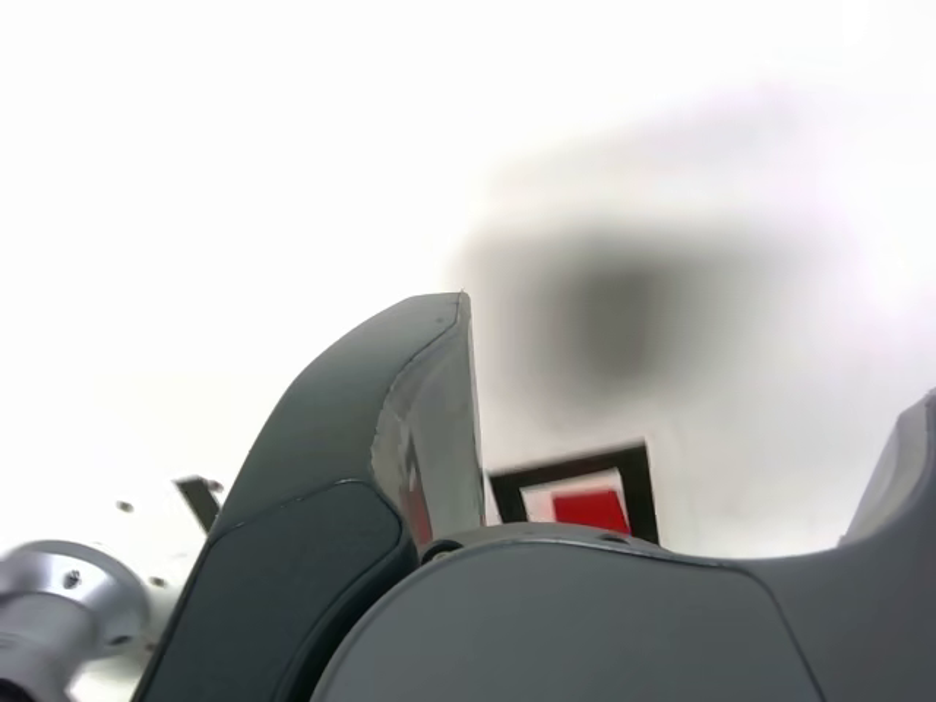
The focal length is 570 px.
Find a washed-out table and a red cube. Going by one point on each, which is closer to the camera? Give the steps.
Washed-out table: at (220, 220), depth: about 28.5 cm
Red cube: at (590, 509), depth: about 36.1 cm
Comparison: 28.5 < 36.1
Closer to the camera: washed-out table
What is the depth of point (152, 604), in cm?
40.1
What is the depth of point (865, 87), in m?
0.256
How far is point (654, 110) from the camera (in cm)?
26.2
